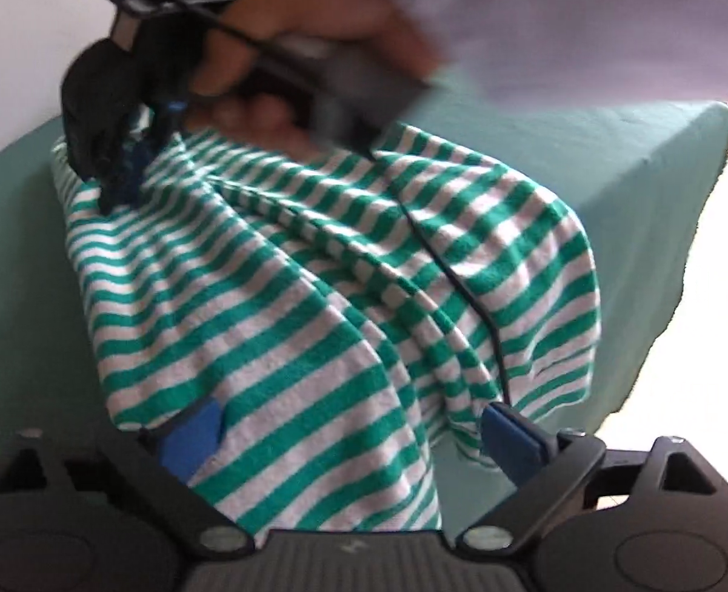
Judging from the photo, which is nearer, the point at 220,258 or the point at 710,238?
the point at 220,258

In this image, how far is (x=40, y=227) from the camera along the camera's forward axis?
0.313 m

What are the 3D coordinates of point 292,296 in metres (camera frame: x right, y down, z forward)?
(-0.029, 0.000, 0.184)

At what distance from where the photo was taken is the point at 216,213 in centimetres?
23.5

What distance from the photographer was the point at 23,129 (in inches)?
23.94

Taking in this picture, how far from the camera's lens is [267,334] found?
17.5 cm

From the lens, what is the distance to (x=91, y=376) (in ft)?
0.614

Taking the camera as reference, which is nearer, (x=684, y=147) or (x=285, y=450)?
(x=285, y=450)

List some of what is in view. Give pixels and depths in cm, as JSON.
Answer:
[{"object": "green-striped garment", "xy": [319, 289], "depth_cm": 18.5}]

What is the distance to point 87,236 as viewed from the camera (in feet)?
0.787

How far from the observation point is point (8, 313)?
0.235 metres

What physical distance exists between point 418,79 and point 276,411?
5.35 inches

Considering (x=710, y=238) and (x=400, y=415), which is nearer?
(x=400, y=415)

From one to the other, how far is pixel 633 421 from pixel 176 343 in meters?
1.074

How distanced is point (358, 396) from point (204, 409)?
0.180ft

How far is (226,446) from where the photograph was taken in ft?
0.475

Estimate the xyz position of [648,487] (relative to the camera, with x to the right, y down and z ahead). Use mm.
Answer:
(55, 36, 69)

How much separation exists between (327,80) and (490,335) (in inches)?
4.70
